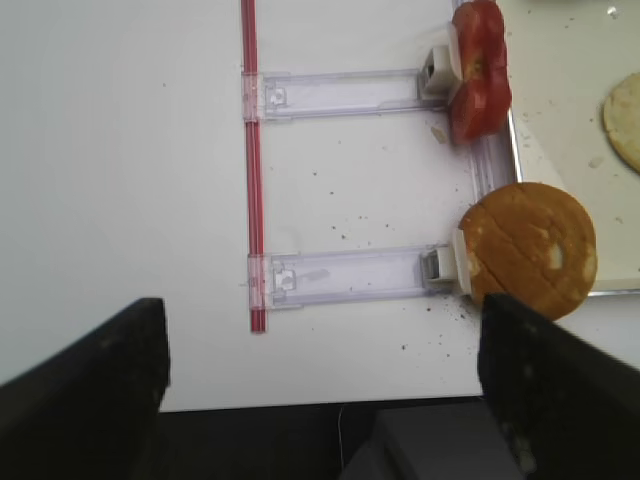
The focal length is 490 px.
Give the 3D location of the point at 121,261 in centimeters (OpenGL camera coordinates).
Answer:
(-14.1, -3.2, -34.8)

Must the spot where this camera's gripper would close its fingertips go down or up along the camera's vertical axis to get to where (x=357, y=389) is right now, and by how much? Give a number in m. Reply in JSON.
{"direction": "down", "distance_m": 0.088}

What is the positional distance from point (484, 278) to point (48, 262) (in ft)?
0.976

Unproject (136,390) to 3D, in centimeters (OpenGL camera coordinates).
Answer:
(-3.8, -3.6, -10.2)

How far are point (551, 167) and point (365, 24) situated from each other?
17.7 centimetres

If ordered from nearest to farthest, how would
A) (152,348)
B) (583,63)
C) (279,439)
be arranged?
(152,348) → (583,63) → (279,439)

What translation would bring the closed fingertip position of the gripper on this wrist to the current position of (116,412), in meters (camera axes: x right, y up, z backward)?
(-0.040, -0.009, 0.027)

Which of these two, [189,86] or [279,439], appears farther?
[279,439]

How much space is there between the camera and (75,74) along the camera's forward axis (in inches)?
14.87

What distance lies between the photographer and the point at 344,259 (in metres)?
0.347

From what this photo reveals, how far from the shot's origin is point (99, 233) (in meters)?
0.352

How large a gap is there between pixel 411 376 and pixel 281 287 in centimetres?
10.6

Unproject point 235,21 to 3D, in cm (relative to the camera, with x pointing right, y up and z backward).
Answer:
(-6.7, 15.3, -38.6)

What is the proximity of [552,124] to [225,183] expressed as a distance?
24.5 centimetres

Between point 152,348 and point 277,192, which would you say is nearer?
point 152,348

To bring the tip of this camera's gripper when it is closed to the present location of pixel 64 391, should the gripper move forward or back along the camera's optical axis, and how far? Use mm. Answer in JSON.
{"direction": "back", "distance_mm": 45}

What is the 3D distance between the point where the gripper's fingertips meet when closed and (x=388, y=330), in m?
0.227

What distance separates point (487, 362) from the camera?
0.375ft

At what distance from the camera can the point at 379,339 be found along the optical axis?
33.6 cm

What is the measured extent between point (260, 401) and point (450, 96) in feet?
0.815

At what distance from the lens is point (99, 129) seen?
369 mm

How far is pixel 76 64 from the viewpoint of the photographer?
37.9 cm

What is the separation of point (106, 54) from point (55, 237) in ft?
0.475

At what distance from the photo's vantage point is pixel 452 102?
0.348 meters

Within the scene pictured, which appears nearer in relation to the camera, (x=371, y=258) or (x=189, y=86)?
(x=371, y=258)

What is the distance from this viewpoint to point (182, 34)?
1.260 ft

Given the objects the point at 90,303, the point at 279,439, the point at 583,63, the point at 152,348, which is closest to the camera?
the point at 152,348
